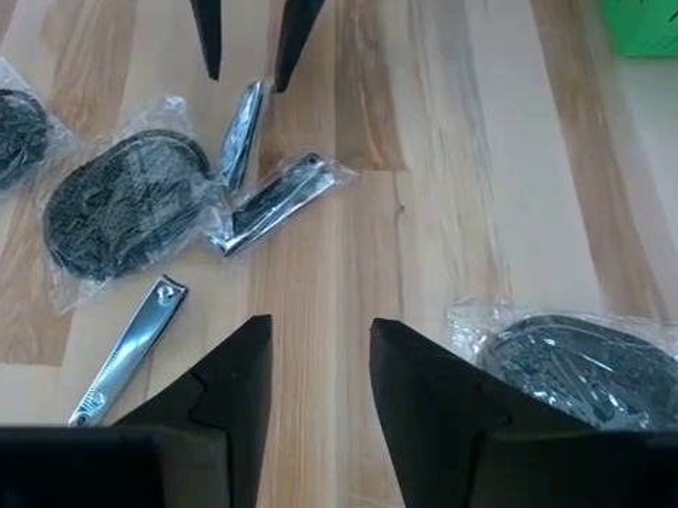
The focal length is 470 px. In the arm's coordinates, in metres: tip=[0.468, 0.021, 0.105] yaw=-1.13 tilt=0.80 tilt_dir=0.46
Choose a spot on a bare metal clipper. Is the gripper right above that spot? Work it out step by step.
Bare metal clipper: pixel (127, 350)
Going straight down, the gripper lands at: (307, 400)
Error right in the image ~ -0.084 m
Error up in the image ~ 0.022 m
Image right, in the arm's axes = (cos(yaw), sin(yaw)) = (cos(-1.13), sin(-1.13)) = (0.427, -0.904)
Image up, in the arm's axes = (-sin(yaw), cos(yaw)) = (0.904, 0.427)
Move = error right * image right + error up * image up = -0.084 * (0.427, -0.904) + 0.022 * (0.904, 0.427) = (-0.016, 0.085) m
Goal = tip + move = (0.468, 0.021) + (-0.016, 0.085) = (0.452, 0.106) m
Distance to move = sqrt((-0.016)**2 + 0.085**2) = 0.086 m
Lined up (within 0.02 m)? 0.086 >= 0.02, so no
